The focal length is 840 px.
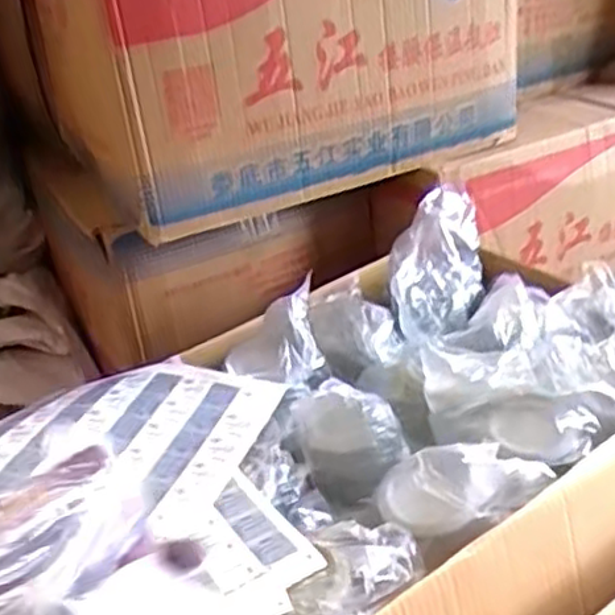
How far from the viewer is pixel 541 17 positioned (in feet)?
4.462

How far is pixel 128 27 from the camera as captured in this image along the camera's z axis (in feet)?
3.335

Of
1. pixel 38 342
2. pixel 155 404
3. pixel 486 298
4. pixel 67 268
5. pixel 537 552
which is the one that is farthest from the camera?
pixel 38 342

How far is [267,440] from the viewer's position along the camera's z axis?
2.812 ft

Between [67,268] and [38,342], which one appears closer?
[67,268]

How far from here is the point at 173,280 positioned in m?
1.171

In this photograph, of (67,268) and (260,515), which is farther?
(67,268)

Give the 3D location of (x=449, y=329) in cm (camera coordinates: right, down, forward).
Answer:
(17.0, 2.6, 99.9)

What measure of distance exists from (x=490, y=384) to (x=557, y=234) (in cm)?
57.8

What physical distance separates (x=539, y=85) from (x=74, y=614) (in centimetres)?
129.6

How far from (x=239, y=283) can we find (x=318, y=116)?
0.281 metres

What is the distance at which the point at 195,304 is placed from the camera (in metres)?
1.208

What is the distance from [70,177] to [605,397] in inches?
38.18

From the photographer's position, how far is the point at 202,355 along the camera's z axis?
0.998 metres

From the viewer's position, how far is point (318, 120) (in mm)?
1059

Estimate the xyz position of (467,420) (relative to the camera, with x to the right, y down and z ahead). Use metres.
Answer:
(0.165, 0.116, 0.854)

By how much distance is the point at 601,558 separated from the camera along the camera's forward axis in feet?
2.570

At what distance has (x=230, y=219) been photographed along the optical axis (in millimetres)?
1070

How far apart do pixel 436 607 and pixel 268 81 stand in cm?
63.3

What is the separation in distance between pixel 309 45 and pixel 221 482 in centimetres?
54.7

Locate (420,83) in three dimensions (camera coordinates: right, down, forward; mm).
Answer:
(152, -301, 1124)

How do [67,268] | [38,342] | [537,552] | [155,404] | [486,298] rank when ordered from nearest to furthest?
1. [537,552]
2. [155,404]
3. [486,298]
4. [67,268]
5. [38,342]

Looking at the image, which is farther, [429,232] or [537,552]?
[429,232]
